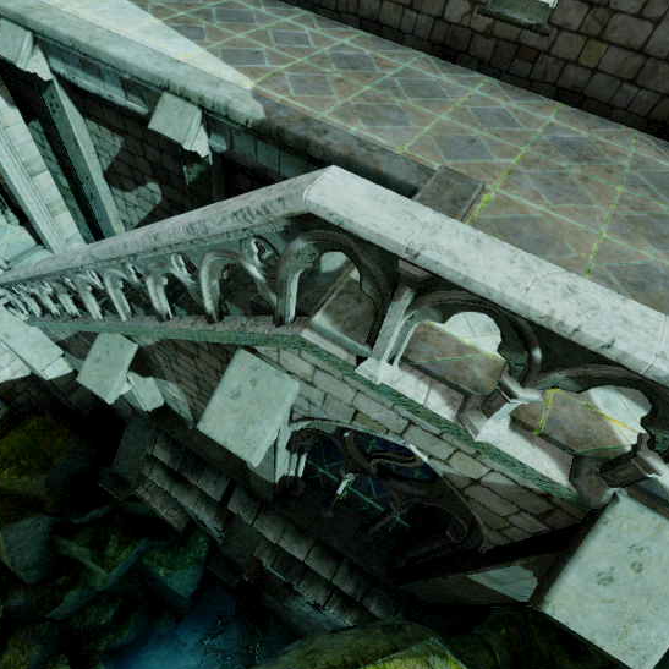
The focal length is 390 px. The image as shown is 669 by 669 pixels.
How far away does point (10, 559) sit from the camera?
10.3 m

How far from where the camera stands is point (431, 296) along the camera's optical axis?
7.73 ft

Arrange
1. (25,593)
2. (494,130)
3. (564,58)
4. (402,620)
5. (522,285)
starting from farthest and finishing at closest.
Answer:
(25,593), (564,58), (494,130), (402,620), (522,285)

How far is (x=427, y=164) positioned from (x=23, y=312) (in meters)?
9.46

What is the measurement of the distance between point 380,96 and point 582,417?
5139 millimetres

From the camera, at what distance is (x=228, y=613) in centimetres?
1792

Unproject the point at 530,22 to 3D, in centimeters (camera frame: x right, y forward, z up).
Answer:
(291, 613, 464)

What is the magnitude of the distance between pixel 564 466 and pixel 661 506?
2.24 ft

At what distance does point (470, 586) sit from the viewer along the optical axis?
468 cm

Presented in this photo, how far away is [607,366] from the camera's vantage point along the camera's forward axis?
209 cm

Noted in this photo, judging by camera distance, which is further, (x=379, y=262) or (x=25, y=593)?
(x=25, y=593)

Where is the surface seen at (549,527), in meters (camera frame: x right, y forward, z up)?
(1.79, 3.24, -1.61)

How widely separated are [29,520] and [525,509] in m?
12.4

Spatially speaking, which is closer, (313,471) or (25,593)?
(313,471)

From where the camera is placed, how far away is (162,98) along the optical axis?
5.40 metres

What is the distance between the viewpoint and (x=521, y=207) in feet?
15.3

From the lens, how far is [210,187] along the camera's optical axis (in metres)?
6.37

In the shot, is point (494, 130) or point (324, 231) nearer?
point (324, 231)

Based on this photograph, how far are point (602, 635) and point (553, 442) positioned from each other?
1290 mm

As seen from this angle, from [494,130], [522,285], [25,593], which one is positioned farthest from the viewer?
[25,593]

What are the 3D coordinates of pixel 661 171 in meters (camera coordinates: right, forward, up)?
(4.49, 5.61, 2.22)

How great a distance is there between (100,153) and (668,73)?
31.0ft

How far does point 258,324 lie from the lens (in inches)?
145
